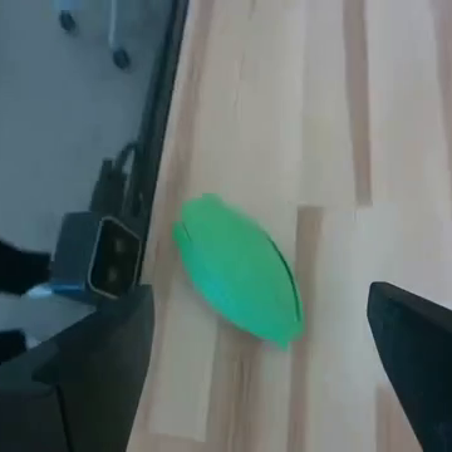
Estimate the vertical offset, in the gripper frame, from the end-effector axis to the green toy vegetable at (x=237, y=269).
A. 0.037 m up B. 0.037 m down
B
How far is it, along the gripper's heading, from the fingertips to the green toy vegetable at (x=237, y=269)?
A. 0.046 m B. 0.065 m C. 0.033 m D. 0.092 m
D
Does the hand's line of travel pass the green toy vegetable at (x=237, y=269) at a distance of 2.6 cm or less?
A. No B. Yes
A
